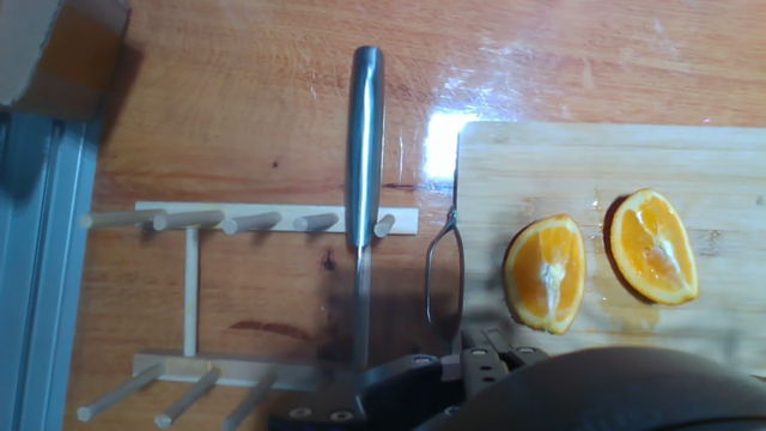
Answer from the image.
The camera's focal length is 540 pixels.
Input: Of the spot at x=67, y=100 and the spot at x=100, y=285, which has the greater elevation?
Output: The spot at x=67, y=100
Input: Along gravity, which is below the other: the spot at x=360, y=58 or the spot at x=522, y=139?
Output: The spot at x=522, y=139
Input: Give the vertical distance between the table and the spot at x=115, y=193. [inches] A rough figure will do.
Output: 0 inches
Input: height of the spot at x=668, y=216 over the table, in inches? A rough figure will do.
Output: 2 inches
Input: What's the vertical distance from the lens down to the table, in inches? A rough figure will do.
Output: 16 inches
